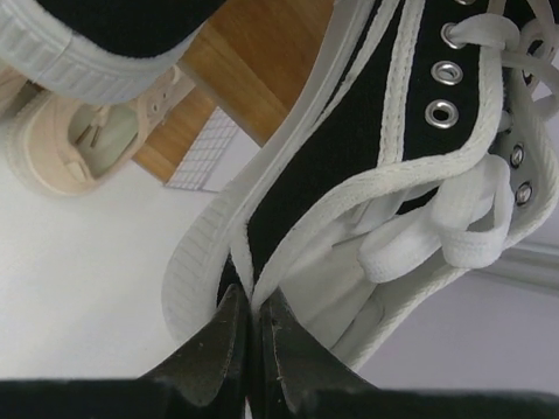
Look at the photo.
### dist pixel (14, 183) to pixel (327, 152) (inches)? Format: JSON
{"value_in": 13.5}

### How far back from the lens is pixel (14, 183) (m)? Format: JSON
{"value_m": 0.381}

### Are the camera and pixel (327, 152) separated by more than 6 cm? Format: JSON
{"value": true}

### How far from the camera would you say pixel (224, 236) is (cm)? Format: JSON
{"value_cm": 14.0}

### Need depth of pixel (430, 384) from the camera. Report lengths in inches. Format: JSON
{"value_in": 16.7}

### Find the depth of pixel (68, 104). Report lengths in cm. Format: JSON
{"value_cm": 32.1}

